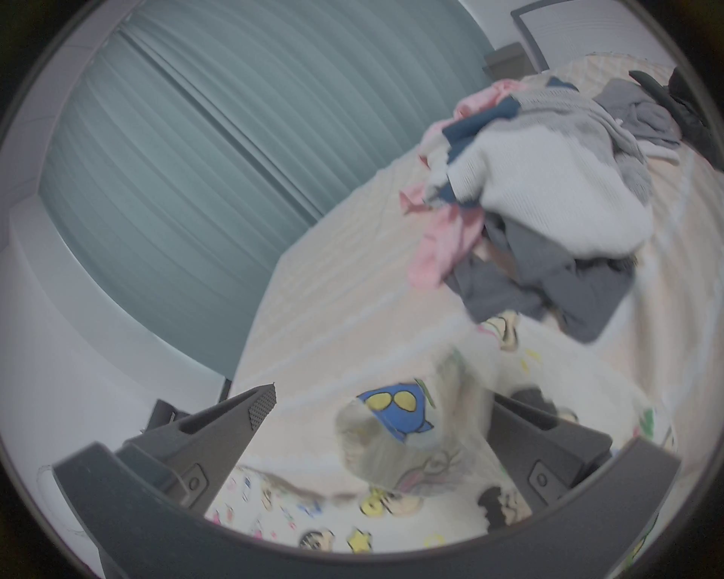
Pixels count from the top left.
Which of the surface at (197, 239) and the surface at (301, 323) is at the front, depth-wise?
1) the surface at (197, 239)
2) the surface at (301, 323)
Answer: 2)
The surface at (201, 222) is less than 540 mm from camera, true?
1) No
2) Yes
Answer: 1)
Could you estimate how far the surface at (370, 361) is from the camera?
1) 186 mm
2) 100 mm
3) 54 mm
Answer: 1)
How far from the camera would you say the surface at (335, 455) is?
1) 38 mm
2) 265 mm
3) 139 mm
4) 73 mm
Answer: 3)
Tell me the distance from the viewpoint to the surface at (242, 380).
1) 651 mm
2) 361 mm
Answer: 2)
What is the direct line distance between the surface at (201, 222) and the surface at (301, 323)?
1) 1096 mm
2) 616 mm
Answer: 1)
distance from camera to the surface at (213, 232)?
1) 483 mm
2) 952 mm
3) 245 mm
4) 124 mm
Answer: 2)
